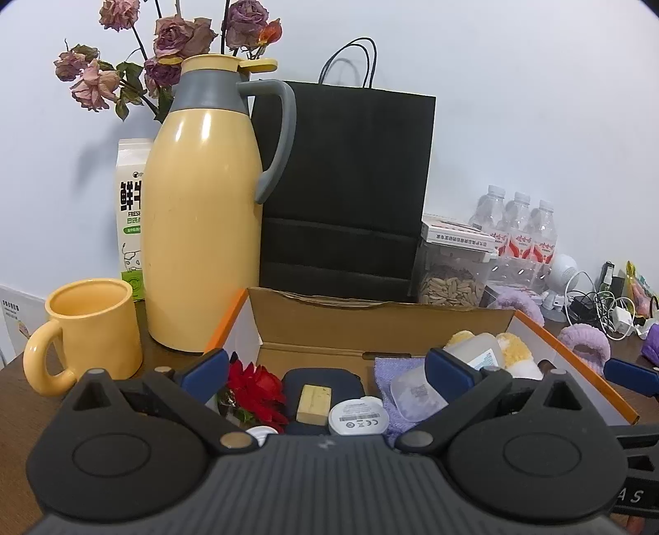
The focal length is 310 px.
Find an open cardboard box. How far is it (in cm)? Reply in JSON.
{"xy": [383, 319], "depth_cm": 32.3}
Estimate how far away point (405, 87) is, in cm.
45.0
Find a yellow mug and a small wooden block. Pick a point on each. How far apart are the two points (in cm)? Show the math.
Yellow mug: at (91, 329), depth ≈ 19.7 cm
Small wooden block: at (315, 403), depth ≈ 20.1 cm
Difference across the image ≈ 19.3 cm
Depth difference = 20.1 − 19.7 = 0.4 cm
Distance = √(difference across the image² + depth difference²) = √(19.3² + 0.4²) = 19.3 cm
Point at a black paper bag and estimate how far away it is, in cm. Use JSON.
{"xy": [350, 184], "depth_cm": 40.2}
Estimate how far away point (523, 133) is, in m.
0.461
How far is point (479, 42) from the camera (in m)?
0.408
